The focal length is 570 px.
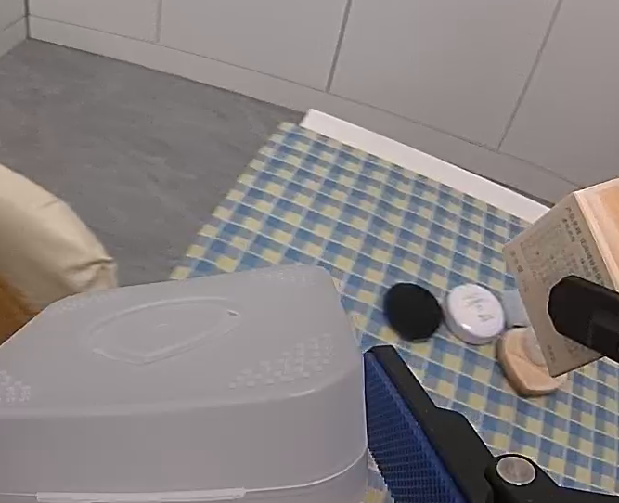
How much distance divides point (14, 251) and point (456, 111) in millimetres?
1214

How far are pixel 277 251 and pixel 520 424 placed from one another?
0.26 metres

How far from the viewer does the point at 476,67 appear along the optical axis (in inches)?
50.22

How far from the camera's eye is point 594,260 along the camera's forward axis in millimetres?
167

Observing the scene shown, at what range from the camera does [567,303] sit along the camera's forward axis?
17.1 centimetres

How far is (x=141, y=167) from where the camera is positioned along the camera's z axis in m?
1.20

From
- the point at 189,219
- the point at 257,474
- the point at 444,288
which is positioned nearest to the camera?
the point at 257,474

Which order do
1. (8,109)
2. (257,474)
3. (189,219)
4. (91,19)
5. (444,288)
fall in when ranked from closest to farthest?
1. (257,474)
2. (444,288)
3. (189,219)
4. (8,109)
5. (91,19)

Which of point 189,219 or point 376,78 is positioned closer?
point 189,219

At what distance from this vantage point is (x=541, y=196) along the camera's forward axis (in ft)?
4.85

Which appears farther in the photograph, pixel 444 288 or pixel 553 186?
pixel 553 186

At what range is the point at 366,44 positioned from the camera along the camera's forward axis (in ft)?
4.27

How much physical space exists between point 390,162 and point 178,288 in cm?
49.8

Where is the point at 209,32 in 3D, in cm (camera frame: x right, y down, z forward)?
(-23.9, -55.8, 135.9)

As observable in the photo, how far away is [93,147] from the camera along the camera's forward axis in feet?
3.93

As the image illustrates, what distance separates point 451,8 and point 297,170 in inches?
33.27

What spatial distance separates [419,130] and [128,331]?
1.39 metres

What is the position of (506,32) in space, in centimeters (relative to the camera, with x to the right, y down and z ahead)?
(48.1, -48.0, 120.0)

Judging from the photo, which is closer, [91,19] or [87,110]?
[87,110]

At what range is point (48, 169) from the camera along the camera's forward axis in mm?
1120

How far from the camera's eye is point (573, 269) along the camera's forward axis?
175mm

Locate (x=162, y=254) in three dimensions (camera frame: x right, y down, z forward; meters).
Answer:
(-0.277, 0.007, 1.055)

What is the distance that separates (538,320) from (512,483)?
4.85 inches
